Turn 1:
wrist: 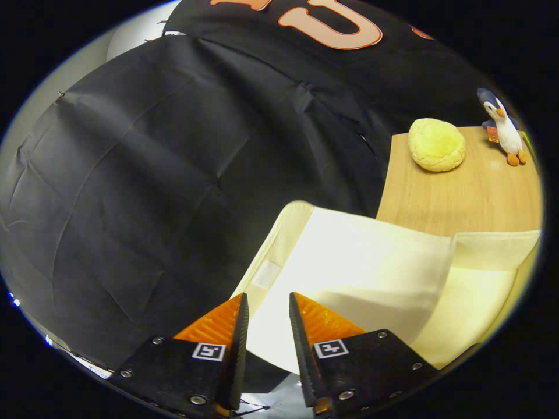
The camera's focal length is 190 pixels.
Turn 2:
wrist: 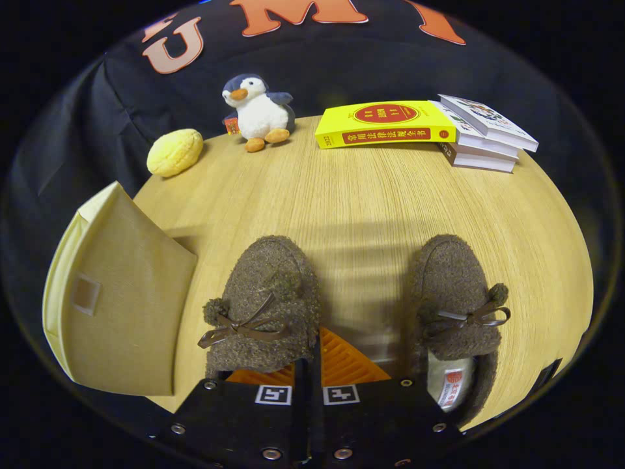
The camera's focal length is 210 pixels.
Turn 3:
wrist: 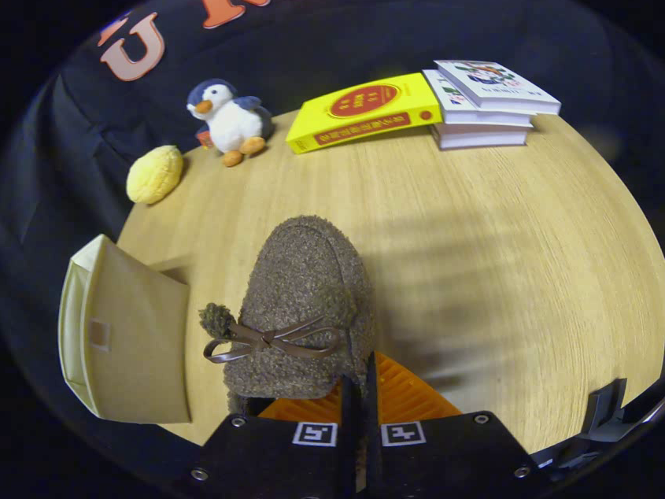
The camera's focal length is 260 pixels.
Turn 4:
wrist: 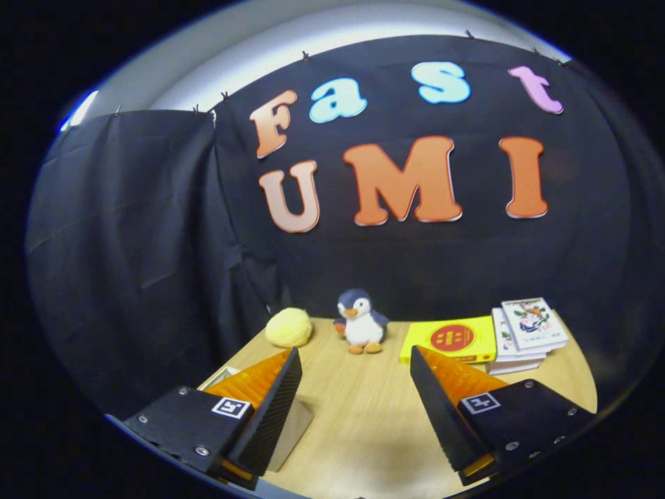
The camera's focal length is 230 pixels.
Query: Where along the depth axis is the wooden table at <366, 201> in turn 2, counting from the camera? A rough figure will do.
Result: 282 mm
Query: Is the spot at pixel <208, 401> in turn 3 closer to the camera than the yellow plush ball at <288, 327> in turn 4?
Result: yes
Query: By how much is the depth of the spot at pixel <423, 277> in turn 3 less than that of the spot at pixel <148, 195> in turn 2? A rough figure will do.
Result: 211 mm
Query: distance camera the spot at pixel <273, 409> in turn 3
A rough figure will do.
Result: 88 mm
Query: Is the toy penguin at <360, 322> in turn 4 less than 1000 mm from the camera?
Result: yes
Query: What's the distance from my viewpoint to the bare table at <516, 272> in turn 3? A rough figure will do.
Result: 220 mm
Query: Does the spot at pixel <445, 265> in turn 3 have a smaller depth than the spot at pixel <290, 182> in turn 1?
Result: yes
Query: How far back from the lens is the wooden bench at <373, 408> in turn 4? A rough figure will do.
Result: 391 mm
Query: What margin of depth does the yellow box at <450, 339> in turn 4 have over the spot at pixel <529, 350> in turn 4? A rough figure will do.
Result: 174 mm
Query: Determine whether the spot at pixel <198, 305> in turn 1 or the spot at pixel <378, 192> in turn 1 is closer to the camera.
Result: the spot at pixel <198, 305> in turn 1
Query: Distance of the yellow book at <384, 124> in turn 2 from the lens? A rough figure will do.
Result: 313 mm
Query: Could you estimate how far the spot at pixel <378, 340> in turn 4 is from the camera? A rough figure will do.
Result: 619 mm
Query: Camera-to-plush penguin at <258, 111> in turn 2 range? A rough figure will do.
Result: 381 mm
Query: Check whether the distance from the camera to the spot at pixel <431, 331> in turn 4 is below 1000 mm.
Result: yes
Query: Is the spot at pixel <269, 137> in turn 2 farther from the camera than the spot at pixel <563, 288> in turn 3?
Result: yes
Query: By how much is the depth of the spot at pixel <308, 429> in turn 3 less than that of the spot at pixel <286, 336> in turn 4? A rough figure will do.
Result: 615 mm
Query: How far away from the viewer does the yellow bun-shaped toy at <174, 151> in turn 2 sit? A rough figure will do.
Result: 418 mm
